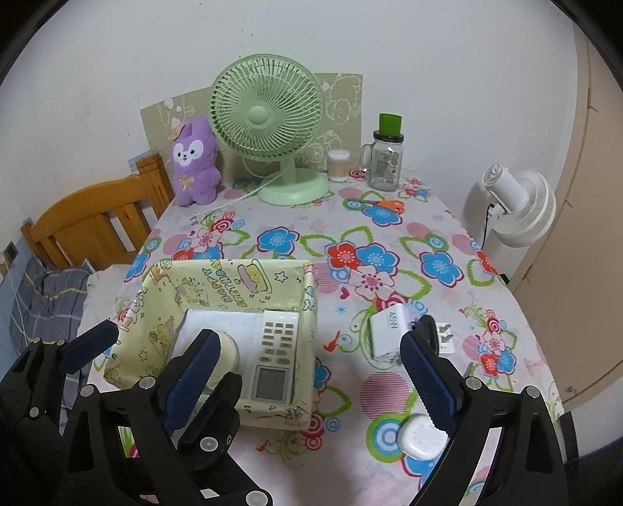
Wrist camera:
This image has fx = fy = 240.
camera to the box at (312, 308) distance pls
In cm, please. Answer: 20.5 cm, roughly.
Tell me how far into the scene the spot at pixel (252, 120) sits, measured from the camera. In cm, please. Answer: Roughly 34.0 cm.
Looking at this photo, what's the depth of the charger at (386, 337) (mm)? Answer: 247 mm.
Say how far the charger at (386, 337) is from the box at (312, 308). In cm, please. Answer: They're about 10.2 cm apart.
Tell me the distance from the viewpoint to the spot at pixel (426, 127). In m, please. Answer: It's about 0.549 m away.
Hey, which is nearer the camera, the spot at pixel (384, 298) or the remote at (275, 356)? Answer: The remote at (275, 356) is closer.
